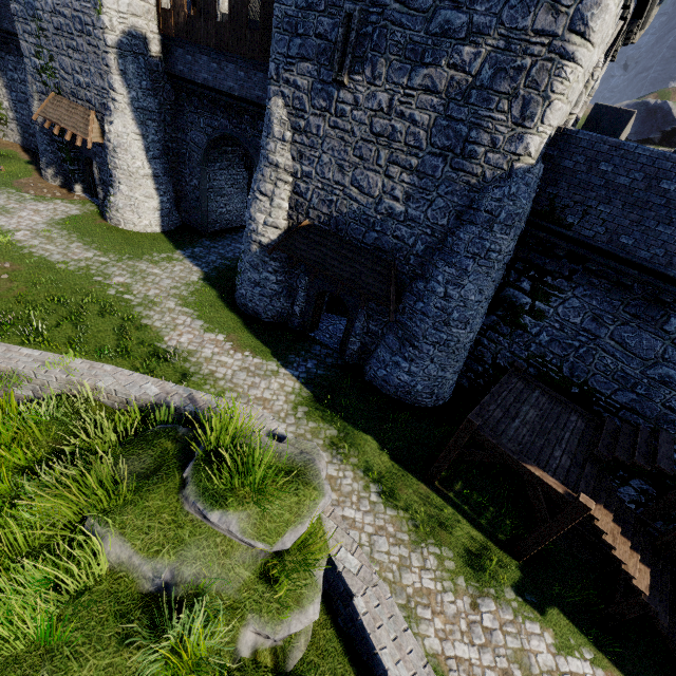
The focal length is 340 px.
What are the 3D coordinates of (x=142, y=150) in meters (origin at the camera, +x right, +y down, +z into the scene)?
(-11.11, -10.63, 19.17)

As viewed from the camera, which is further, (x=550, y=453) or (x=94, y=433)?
(x=550, y=453)

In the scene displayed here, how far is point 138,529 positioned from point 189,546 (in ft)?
2.07

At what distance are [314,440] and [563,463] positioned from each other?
7420 millimetres

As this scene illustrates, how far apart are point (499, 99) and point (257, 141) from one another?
12.8m

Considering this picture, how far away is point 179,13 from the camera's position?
53.6 ft

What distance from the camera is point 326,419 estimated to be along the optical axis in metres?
12.6

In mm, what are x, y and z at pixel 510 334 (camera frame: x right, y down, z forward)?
(6710, -144, 13133)

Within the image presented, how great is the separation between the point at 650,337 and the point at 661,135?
244ft

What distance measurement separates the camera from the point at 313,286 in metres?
15.4

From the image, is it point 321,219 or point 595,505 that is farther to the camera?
point 321,219

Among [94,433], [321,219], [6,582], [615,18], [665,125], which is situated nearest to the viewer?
[6,582]

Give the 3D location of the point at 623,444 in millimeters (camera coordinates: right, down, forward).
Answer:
(7892, 2932, 9336)

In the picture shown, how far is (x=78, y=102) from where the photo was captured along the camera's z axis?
19422mm

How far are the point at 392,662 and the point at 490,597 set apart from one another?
6.56 meters

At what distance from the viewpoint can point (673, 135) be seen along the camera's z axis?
188 feet

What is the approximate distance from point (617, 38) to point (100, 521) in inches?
743

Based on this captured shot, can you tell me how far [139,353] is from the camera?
43.9 feet

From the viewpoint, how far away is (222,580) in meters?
3.96

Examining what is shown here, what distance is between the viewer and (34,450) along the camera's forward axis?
4879 millimetres

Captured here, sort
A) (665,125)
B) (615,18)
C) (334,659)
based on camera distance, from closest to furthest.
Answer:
(334,659)
(615,18)
(665,125)

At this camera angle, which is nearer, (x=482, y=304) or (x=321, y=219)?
(x=482, y=304)

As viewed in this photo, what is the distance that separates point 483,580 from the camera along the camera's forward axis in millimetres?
9141
